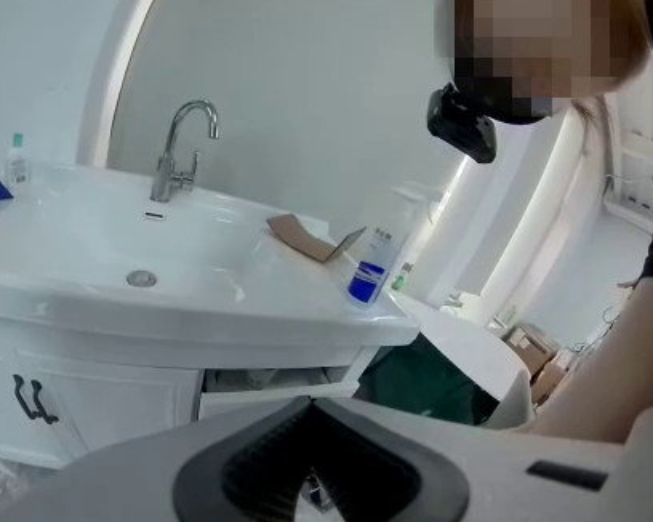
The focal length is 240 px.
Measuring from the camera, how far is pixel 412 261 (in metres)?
1.437

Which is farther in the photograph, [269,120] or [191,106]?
[269,120]

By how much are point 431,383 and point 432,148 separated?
106.4 cm

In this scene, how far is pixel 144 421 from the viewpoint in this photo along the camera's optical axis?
0.325m

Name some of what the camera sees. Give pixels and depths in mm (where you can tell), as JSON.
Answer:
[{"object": "white vanity", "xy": [44, 319]}, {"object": "dark green bin", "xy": [424, 383], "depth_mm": 756}, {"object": "blue-capped bottle", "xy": [364, 277], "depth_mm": 448}, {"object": "drawer", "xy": [272, 386]}, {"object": "tap", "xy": [164, 178], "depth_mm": 504}]

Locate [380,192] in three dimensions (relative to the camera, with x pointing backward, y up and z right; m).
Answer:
(-1.105, 0.319, 0.250)

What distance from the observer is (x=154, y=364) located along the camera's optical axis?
0.285 m

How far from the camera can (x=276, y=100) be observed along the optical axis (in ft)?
2.439

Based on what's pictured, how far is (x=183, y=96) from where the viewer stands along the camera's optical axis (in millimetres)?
615

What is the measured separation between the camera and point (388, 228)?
0.417 meters

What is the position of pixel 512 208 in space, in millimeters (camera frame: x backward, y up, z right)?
(-1609, 421, 1429)

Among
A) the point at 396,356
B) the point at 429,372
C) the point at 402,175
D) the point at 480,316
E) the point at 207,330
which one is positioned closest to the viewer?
the point at 207,330

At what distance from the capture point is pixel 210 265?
0.579m

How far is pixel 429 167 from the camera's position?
1161 mm

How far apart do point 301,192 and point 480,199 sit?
96.1cm

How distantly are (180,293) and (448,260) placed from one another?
129.5 centimetres

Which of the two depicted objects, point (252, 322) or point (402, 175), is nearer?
point (252, 322)

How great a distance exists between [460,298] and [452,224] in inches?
42.93
